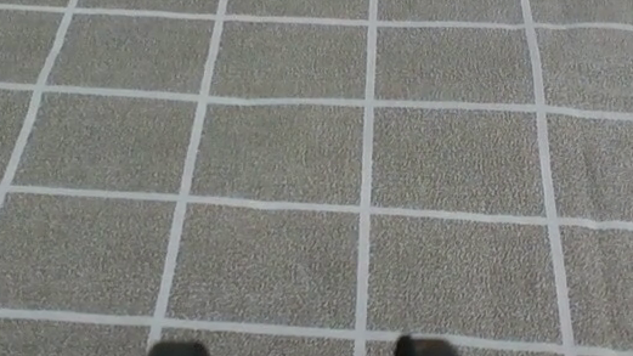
Question: Checking: how far is the surface at (96,345) from my camera right now, in centimetres? Just the number.
Answer: 26.0

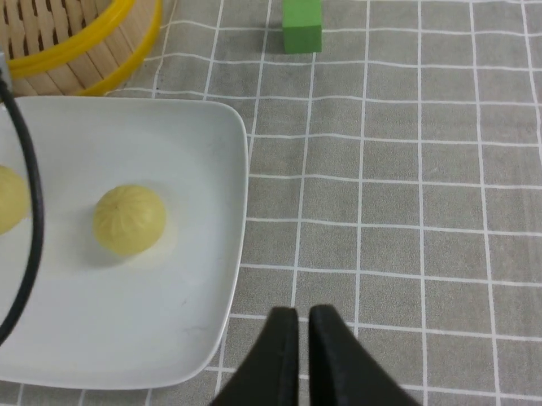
Question: Checking: how far is the surface at (148,99) from my camera right now, in centimetres? Just the number.
Answer: 45.6

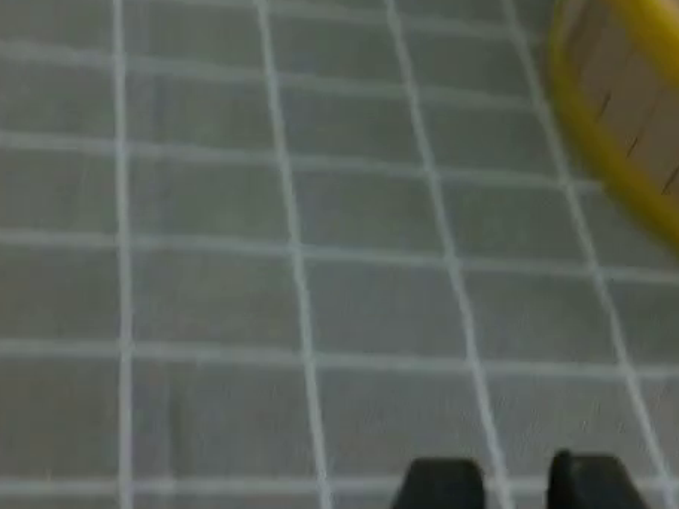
Question: Checking: how far is the surface at (432,338) from my camera right now, in centimetres? Just the number.
Answer: 38.6

